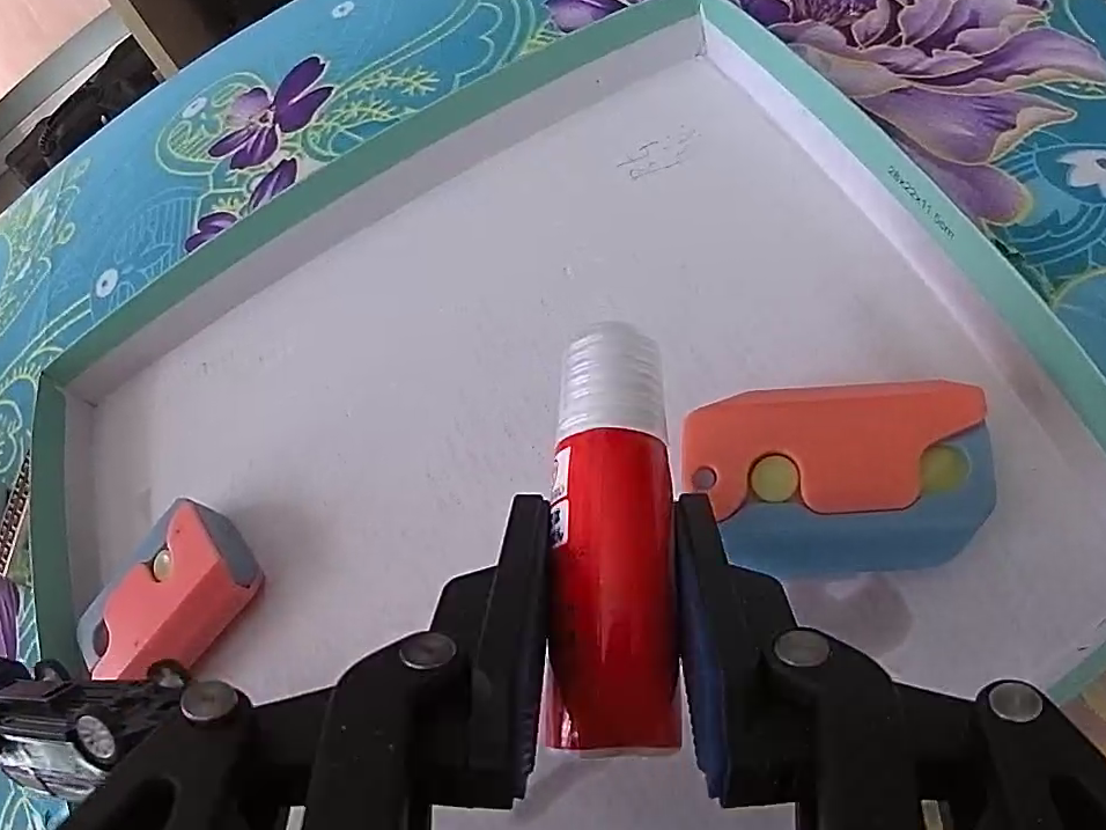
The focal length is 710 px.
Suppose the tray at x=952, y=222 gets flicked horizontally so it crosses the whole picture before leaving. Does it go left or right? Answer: left
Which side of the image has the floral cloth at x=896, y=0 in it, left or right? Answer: right
